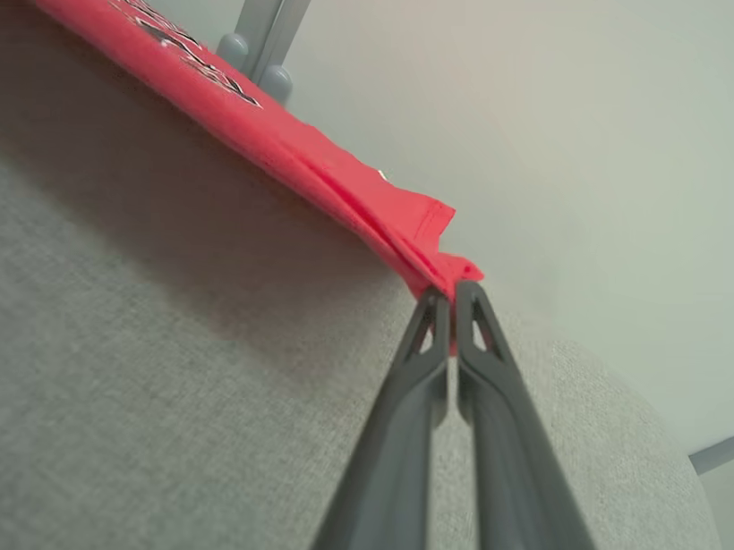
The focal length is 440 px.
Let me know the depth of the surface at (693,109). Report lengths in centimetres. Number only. 44.1
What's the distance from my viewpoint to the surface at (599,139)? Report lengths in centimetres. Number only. 49.9
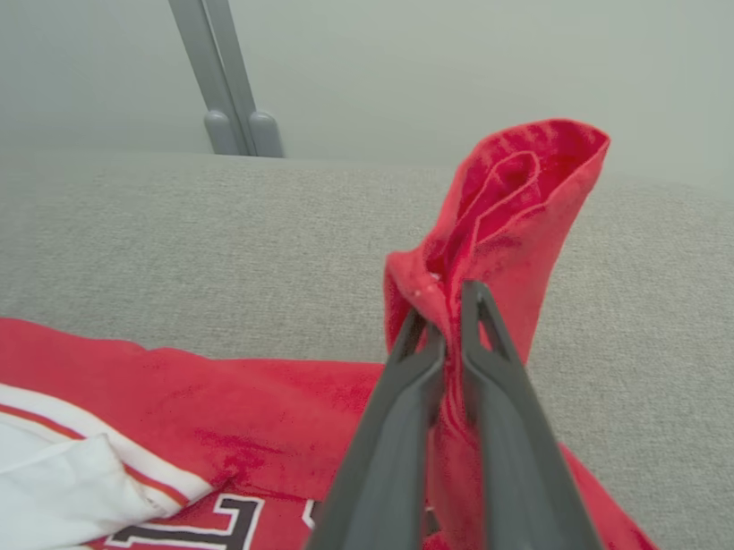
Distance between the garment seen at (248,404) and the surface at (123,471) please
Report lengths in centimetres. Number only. 5.5
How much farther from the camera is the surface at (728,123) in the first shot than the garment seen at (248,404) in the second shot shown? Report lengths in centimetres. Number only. 21.7
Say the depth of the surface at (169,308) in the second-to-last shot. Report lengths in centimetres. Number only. 16.9
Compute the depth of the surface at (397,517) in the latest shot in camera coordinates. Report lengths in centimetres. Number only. 5.8
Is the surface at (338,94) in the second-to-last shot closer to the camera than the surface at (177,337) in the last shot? No.
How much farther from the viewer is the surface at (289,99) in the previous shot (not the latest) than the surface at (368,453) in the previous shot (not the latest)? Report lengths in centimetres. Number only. 56.5
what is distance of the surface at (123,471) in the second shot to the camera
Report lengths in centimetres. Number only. 20.3
